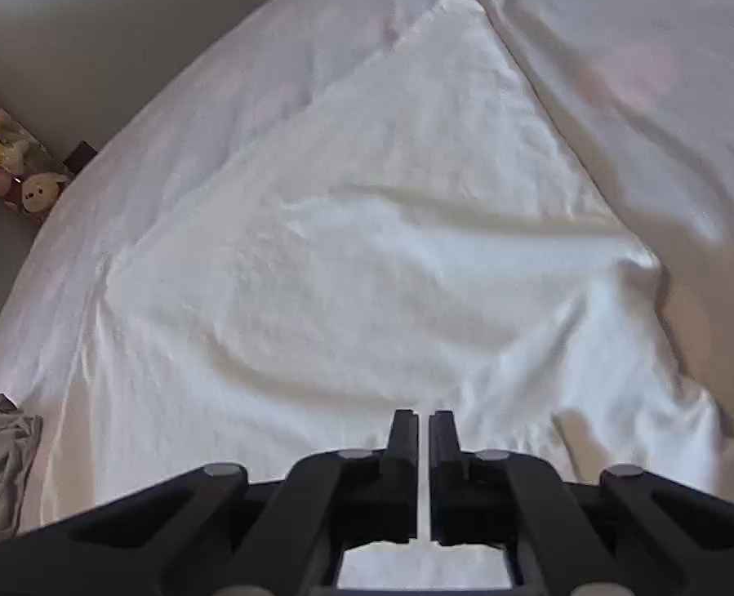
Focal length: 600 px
From the camera's viewpoint, the closer of pixel <324, 171> and pixel <280, 307> is pixel <280, 307>.
Pixel <678, 465> is at a depth of 18.2 cm.
The distance of pixel <678, 465> from pixel <324, 171> is about 36.4 cm.
The segment joining pixel <280, 307> and pixel <523, 394> has a length of 21.0 cm.
The direct distance between pixel <6, 270> and pixel <11, 326> works out to 114.9 cm.
The depth of pixel <523, 394> is 24.5 cm.
